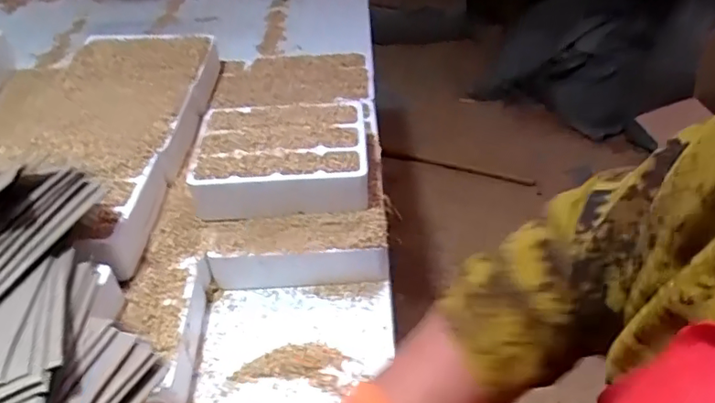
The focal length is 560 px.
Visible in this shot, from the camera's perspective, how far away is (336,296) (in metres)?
0.81

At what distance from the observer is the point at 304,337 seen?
74.8 centimetres

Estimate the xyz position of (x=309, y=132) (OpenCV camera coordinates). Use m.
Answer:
(-0.073, -0.105, 0.854)

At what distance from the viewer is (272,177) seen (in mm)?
767

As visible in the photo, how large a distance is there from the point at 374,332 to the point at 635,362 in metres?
0.50

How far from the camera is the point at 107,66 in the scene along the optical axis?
984 mm

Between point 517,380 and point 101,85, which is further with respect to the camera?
point 101,85

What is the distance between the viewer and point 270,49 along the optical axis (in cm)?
150.0

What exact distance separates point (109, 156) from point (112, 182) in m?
0.07

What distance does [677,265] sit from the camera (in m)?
0.24

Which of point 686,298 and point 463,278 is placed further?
point 463,278

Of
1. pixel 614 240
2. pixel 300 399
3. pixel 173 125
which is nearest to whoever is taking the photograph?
pixel 614 240

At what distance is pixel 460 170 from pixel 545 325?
2.16 meters

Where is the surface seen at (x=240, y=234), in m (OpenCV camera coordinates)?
(-0.164, 0.046, 0.791)

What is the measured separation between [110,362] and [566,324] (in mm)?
390

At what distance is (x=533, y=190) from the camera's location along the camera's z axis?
2397 millimetres

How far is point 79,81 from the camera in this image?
37.86 inches

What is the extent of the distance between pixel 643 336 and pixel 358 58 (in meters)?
1.02

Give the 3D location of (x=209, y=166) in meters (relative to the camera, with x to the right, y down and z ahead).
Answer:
(-0.207, -0.049, 0.788)

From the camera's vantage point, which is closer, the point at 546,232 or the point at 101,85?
the point at 546,232

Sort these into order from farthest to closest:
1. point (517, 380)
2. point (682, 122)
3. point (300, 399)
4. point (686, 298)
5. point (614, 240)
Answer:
1. point (682, 122)
2. point (300, 399)
3. point (517, 380)
4. point (614, 240)
5. point (686, 298)

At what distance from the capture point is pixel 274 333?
74.9 cm

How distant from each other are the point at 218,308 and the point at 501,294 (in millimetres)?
525
